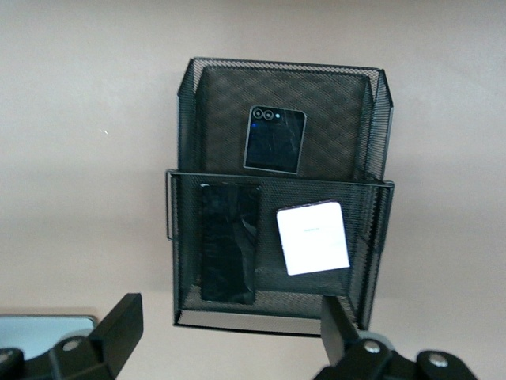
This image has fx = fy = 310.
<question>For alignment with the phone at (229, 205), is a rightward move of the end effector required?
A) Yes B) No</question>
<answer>B) No</answer>
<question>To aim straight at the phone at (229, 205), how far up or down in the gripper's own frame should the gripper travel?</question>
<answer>1.7 centimeters up.</answer>
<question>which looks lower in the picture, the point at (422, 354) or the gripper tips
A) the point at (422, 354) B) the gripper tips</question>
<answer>A) the point at (422, 354)</answer>
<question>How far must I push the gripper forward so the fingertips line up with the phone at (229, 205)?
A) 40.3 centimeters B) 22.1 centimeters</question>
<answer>B) 22.1 centimeters</answer>
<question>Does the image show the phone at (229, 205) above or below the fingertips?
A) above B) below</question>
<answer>A) above</answer>
